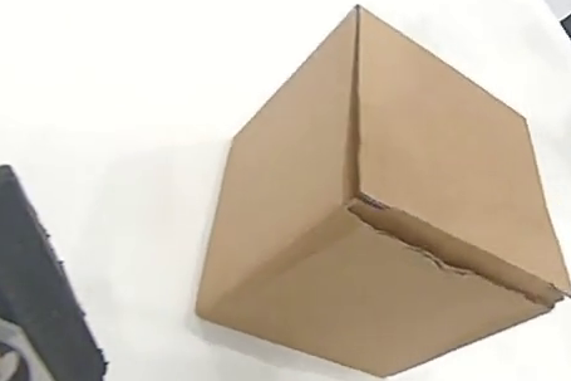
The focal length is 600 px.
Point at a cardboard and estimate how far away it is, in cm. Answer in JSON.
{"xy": [382, 228], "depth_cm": 15.0}
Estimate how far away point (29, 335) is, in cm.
8.4
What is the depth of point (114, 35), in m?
0.232
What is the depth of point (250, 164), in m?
0.210
